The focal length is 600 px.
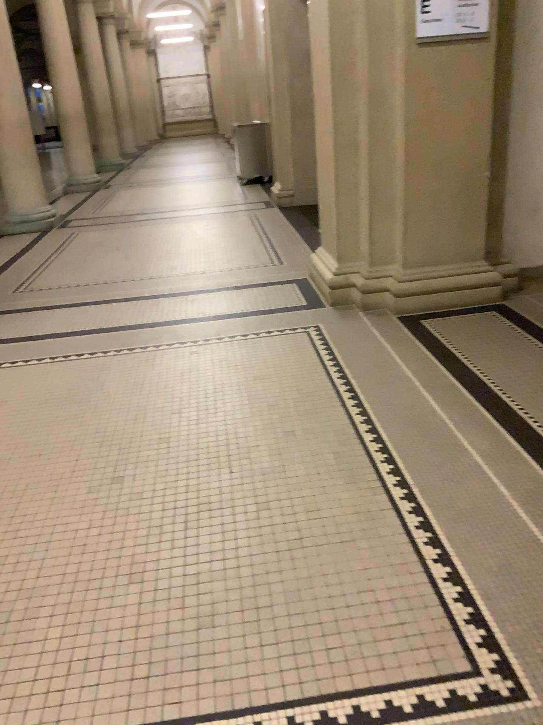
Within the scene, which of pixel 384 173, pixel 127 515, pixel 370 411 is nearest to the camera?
pixel 127 515

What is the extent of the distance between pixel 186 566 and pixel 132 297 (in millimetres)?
3172

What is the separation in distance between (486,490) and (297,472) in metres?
0.71

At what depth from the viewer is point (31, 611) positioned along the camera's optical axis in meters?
1.82

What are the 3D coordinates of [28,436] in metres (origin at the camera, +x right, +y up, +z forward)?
(-1.14, -0.39, 2.85)

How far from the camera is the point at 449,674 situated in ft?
4.94

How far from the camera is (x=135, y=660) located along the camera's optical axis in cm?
163

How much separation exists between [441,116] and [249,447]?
234cm

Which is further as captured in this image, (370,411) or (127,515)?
(370,411)

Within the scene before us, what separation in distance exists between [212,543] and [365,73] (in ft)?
9.78

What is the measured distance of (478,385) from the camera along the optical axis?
2.93 meters

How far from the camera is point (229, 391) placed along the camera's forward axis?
122 inches

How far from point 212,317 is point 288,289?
741mm

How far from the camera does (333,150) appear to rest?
164 inches

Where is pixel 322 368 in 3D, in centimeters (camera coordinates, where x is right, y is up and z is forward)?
(28, -7, 327)

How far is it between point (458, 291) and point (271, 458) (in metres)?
2.09

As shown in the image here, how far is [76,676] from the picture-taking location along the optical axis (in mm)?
1596

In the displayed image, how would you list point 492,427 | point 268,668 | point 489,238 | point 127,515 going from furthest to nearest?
point 489,238 > point 492,427 > point 127,515 > point 268,668

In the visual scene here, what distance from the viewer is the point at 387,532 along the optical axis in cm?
201

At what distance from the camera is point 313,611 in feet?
5.67

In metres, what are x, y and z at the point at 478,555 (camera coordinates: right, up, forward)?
(0.65, -0.62, 1.87)

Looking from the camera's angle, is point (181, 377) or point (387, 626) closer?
point (387, 626)
